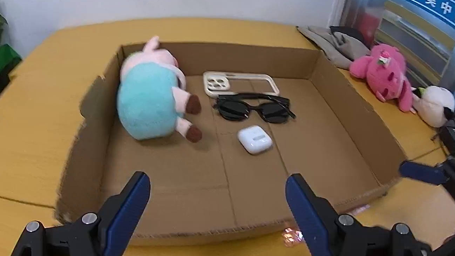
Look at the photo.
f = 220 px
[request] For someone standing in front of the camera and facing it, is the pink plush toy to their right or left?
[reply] Left.
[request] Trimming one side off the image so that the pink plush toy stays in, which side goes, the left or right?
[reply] Left.
